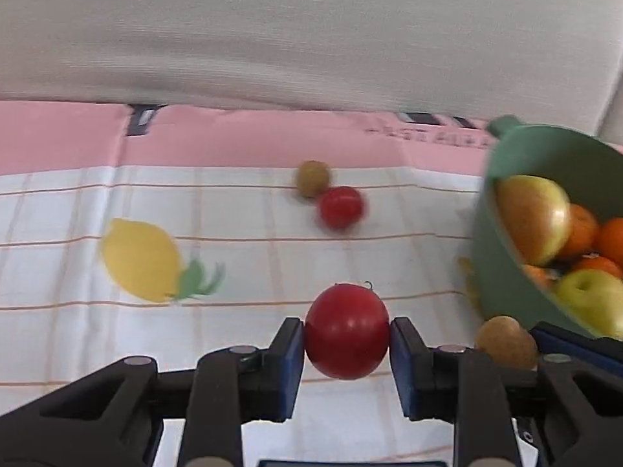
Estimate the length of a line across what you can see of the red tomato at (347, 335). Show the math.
True span ≈ 2.9 cm
Edges: (347, 284), (347, 379)
Apparent span = 379 - 284 = 95 px
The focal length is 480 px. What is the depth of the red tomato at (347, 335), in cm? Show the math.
Distance from the camera = focal length · true span / apparent span = 480 · 2.9 / 95 = 14.7 cm
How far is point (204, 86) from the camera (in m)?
0.413
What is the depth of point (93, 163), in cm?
32.0
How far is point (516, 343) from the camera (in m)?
0.167
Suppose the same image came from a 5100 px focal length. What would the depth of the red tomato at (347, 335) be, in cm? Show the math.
Distance from the camera = focal length · true span / apparent span = 5100 · 2.9 / 95 = 155.7 cm
